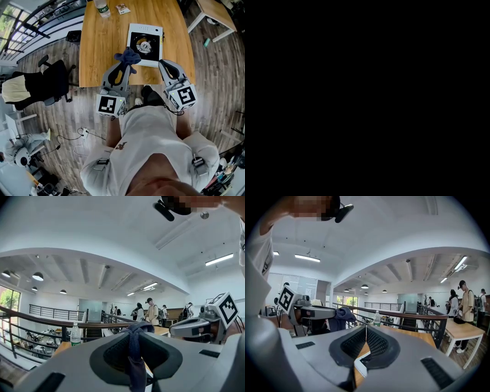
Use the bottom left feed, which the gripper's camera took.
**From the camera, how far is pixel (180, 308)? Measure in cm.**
318.3 cm, roughly.

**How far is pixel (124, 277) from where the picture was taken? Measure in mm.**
The camera is 4392 mm from pixel (124, 277).

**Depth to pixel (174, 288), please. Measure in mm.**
2192 mm or so.

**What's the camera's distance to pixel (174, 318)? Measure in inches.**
135.1 in from the camera.

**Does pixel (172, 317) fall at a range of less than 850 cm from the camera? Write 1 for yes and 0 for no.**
1

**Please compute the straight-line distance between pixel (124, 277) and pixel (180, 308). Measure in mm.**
Around 3961 mm.

